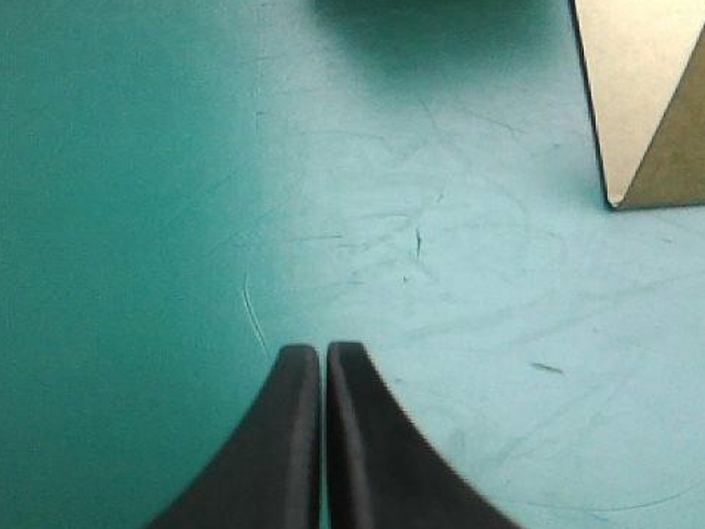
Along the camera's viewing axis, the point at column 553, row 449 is 21.6 centimetres out.
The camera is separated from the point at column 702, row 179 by 22.3 centimetres.
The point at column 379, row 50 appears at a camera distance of 23.3 centimetres.
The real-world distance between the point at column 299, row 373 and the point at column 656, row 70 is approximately 19.1 centimetres.
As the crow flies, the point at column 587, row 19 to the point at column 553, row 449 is 13.8 centimetres.
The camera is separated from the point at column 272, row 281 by 21.6 centimetres.
